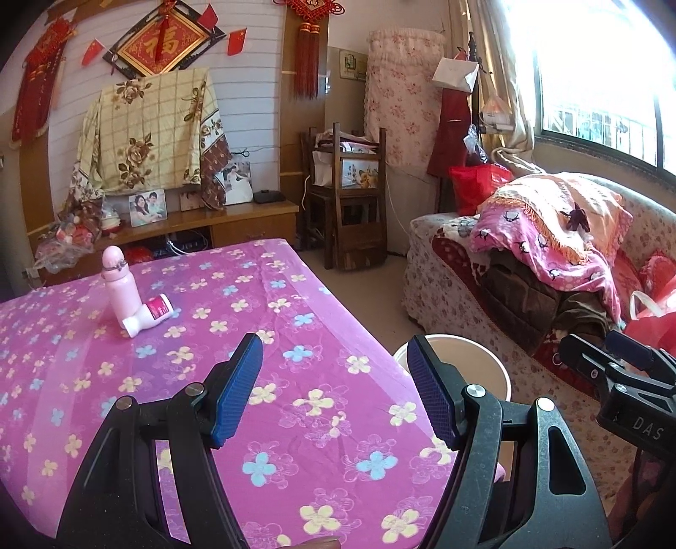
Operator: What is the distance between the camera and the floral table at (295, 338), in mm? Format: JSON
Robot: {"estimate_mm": 433}
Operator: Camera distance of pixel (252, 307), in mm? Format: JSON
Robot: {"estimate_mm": 510}
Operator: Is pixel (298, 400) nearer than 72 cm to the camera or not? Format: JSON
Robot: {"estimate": true}
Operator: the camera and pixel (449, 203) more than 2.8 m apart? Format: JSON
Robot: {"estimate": false}
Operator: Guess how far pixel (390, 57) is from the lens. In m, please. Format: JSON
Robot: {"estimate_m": 1.30}
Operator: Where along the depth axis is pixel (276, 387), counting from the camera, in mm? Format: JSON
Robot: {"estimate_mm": 334}
